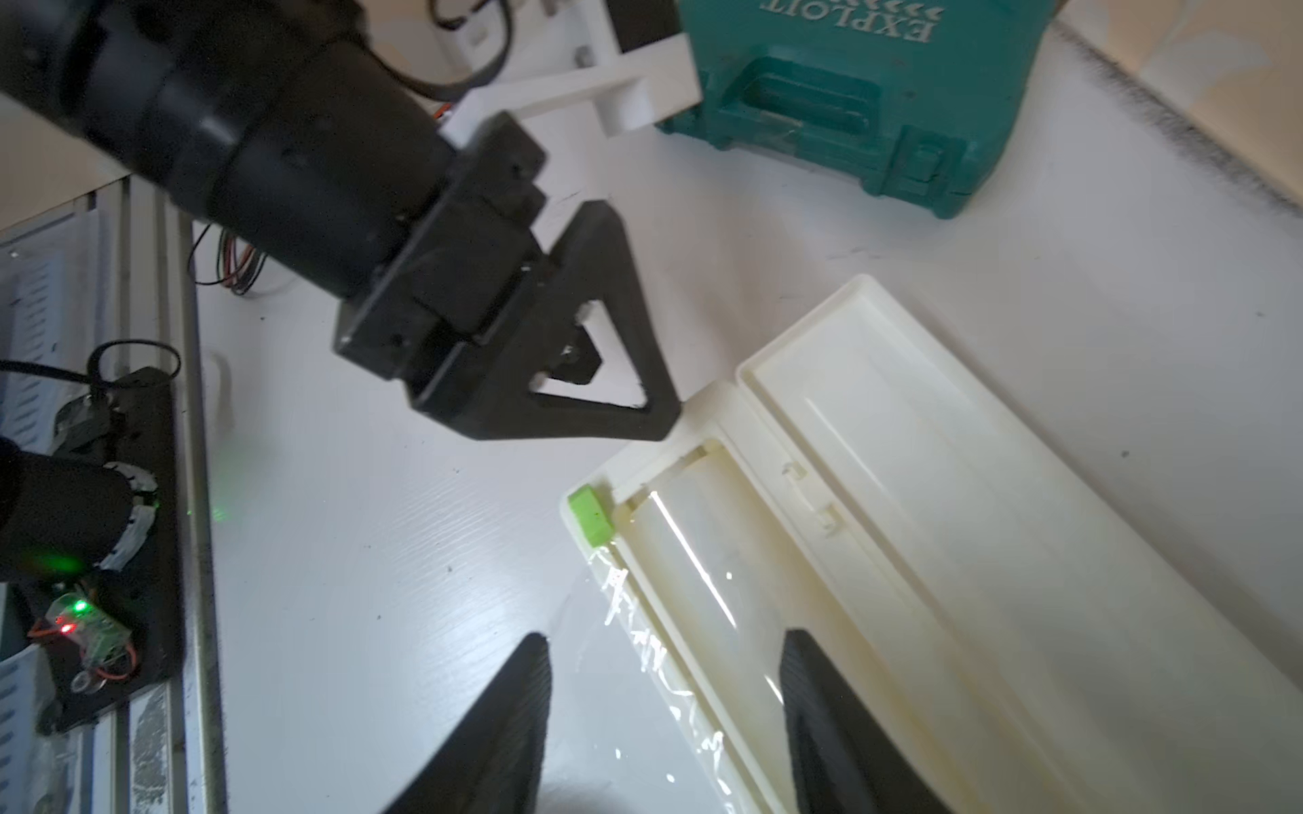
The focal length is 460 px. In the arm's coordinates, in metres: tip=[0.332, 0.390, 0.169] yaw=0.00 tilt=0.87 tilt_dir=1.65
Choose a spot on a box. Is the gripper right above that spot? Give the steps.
Box: at (917, 435)
Where the gripper would land: (680, 638)
Error right in the image ≈ 0.110 m
Error up in the image ≈ 0.079 m
Image right, in the arm's axes = (cos(yaw), sin(yaw)) = (cos(0.00), sin(0.00)) = (1.000, 0.000)
Image up, in the arm's axes = (-sin(yaw), cos(yaw)) = (0.000, 1.000)
Move = error right * image right + error up * image up = 0.110 * (1.000, 0.000) + 0.079 * (0.000, 1.000) = (0.110, 0.079) m
Goal = tip + move = (0.332, 0.390) + (0.110, 0.079) = (0.442, 0.469) m
Length of the move = sqrt(0.110^2 + 0.079^2) = 0.135 m
Lined up (within 0.02 m)? 0.135 >= 0.02, so no
